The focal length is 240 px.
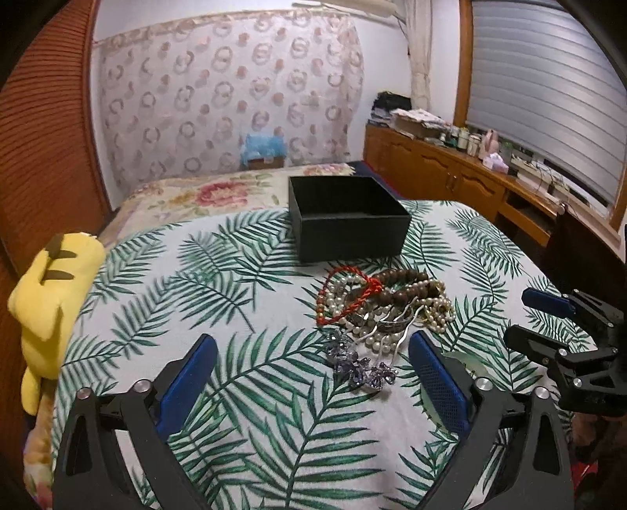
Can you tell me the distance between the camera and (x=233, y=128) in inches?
67.51

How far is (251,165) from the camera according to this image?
1770 mm

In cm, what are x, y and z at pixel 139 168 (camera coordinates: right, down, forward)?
(-152.0, -86.0, 156.4)

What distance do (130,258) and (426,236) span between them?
1.413 feet

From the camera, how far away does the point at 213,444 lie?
0.399 feet

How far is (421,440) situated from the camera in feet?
0.42

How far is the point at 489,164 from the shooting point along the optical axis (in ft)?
3.50

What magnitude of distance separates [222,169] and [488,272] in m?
2.11

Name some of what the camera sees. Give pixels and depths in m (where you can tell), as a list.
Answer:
- red cord [345,294]
- floral cover [203,192]: 1.104 m
- open black box [347,218]
- yellow plush toy [51,290]

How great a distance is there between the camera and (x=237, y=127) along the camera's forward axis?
1723mm

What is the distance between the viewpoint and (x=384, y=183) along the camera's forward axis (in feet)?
4.11

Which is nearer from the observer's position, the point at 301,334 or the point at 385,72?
the point at 301,334

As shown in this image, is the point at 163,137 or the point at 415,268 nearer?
the point at 415,268

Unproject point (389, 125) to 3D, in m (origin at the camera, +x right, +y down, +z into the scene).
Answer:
(0.667, -1.245, 1.788)

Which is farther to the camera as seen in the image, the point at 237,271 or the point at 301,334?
the point at 237,271

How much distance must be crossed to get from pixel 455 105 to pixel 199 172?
2.28 meters

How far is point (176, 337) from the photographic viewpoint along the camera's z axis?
18.6 centimetres
